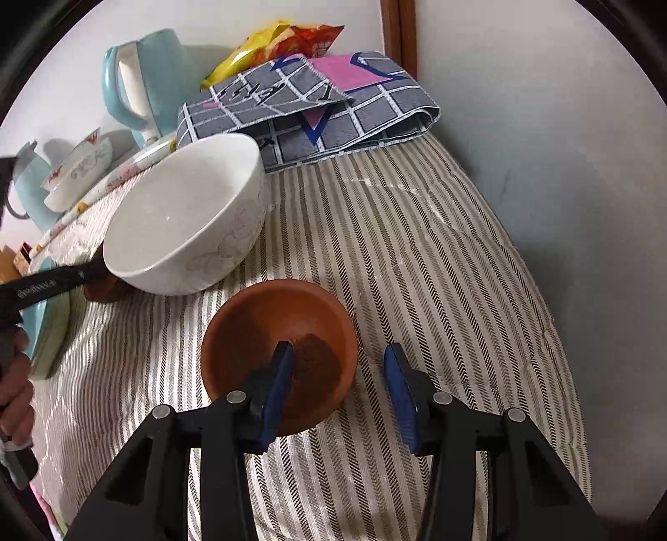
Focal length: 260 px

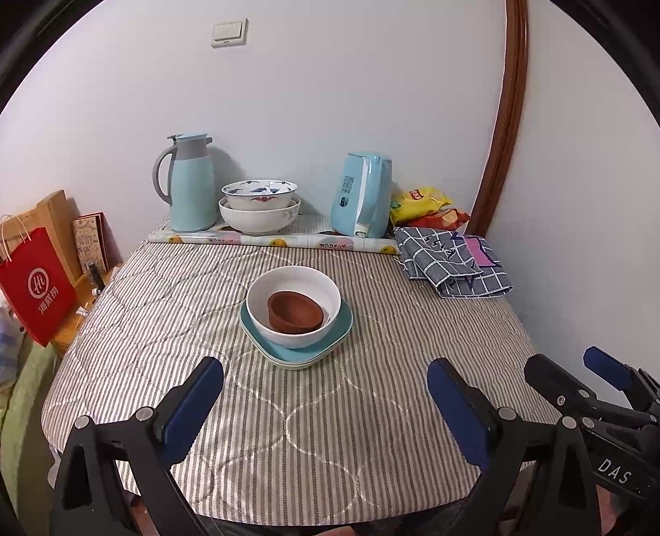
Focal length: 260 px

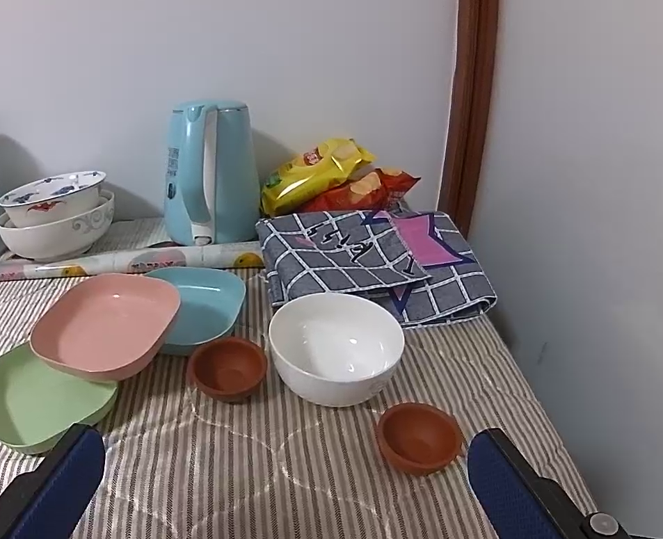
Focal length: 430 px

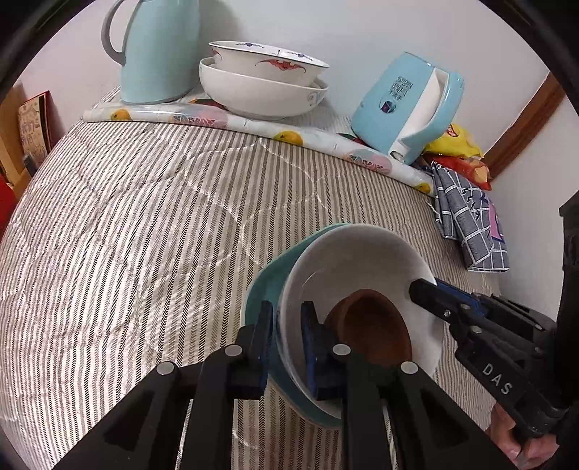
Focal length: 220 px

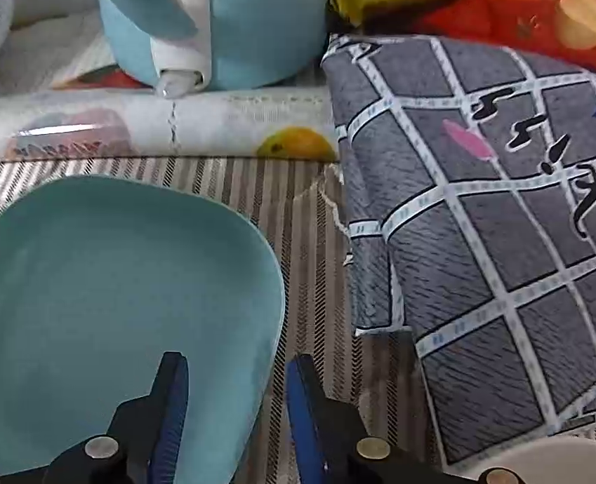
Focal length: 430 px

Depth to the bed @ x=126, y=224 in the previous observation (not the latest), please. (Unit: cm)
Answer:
16.6 cm.
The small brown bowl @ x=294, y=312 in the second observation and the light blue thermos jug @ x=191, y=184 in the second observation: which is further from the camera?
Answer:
The light blue thermos jug is the more distant one.
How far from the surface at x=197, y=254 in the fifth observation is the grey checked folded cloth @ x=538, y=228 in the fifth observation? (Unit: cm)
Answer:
Best guess: 13.8 cm.
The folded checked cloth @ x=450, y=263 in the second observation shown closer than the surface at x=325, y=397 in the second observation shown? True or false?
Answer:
false
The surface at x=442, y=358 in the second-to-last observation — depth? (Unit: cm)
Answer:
Somewhere near 20.2 cm.
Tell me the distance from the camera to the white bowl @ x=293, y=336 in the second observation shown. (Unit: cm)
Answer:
Estimated at 28.0 cm.
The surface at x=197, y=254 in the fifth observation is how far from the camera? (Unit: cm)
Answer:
Somewhere near 17.5 cm.
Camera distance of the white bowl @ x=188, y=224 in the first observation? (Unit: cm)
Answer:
16.9 cm, roughly.
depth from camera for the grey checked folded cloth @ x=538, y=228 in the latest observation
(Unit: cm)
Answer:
It's roughly 14.9 cm from the lens.
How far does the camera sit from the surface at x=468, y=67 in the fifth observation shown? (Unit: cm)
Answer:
Roughly 17.5 cm.
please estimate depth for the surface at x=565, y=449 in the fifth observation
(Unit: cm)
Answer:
Approximately 10.2 cm.
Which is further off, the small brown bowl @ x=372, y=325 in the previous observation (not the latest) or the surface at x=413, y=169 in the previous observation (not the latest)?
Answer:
The surface at x=413, y=169 in the previous observation (not the latest), I'd say.
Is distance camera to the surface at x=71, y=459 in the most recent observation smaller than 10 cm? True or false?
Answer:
true
